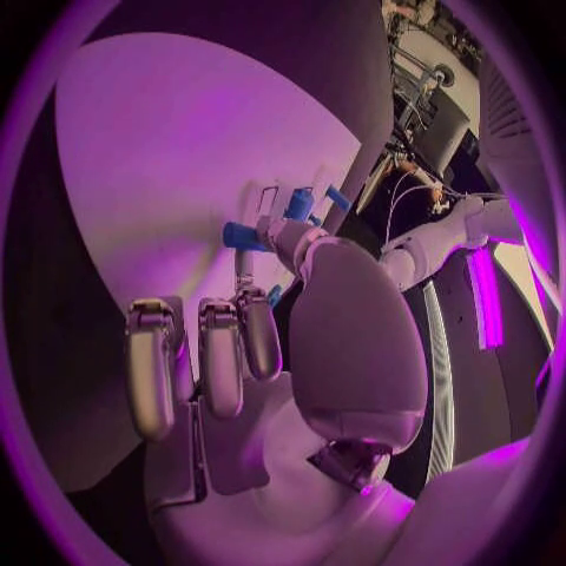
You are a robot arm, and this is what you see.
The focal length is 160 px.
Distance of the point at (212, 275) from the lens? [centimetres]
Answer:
Roughly 14.3 centimetres
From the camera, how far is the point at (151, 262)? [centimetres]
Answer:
Roughly 8.0 centimetres
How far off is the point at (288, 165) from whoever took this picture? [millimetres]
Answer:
Roughly 134 millimetres
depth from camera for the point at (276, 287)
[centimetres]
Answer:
Roughly 35.6 centimetres
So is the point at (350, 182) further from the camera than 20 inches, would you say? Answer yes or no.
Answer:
No
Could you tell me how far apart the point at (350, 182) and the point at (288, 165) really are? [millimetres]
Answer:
Roughly 295 millimetres
